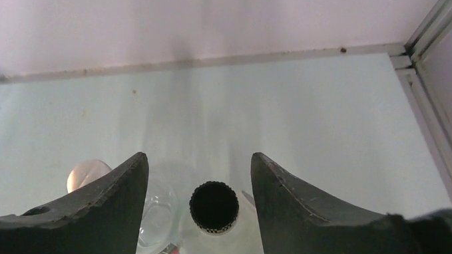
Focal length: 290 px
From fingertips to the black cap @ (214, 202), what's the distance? 31 mm
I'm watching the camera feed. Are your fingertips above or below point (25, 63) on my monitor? below
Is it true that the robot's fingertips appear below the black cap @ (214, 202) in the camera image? no
